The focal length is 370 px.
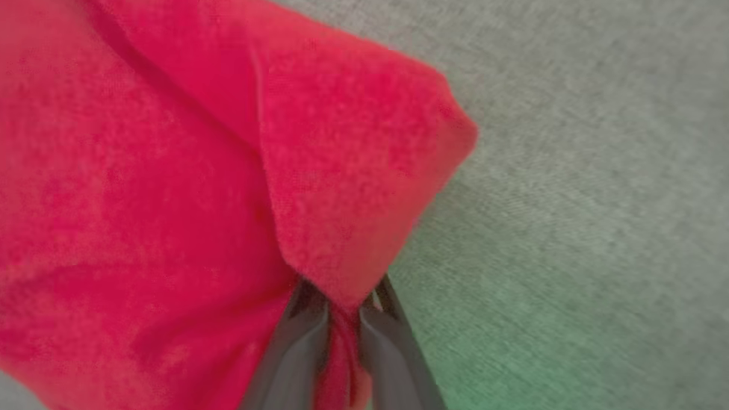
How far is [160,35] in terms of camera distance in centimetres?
10.3

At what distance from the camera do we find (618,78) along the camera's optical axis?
0.103 metres

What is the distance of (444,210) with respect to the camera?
0.343 feet

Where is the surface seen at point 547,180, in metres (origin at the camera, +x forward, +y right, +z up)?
(0.103, 0.050, 0.007)

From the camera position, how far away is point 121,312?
0.341ft

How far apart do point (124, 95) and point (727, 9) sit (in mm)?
178

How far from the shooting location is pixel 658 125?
10.2 cm

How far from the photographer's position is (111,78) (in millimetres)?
107

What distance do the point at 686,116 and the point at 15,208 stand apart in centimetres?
20.3

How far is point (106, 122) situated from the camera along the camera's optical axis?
0.107 meters

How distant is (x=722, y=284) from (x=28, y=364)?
203mm

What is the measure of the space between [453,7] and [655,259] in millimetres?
88

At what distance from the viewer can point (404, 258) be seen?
106 millimetres

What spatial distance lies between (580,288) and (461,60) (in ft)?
0.232

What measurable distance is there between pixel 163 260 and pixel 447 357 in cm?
8.6

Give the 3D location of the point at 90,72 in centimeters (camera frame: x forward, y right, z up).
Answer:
(10.8, -8.6, 4.2)

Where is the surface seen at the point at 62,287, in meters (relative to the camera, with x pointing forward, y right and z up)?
(0.107, -0.093, -0.026)

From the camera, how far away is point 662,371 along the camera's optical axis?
101 millimetres
